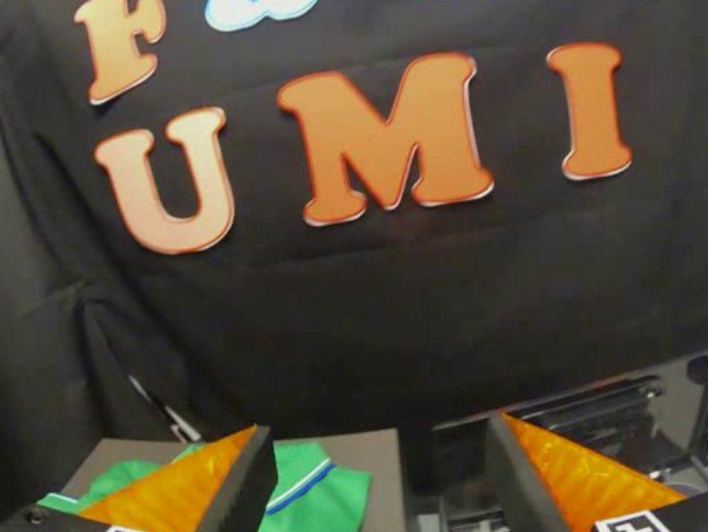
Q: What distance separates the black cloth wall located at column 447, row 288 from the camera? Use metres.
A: Estimated at 0.873 m.
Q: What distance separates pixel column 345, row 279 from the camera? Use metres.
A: Estimated at 0.874 m.
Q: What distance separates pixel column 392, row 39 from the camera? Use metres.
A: Estimated at 0.710 m.
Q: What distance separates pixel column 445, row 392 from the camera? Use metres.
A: Estimated at 0.947 m.
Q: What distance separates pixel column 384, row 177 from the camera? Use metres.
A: Estimated at 0.801 m.
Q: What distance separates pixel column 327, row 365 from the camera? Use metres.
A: Estimated at 0.943 m.
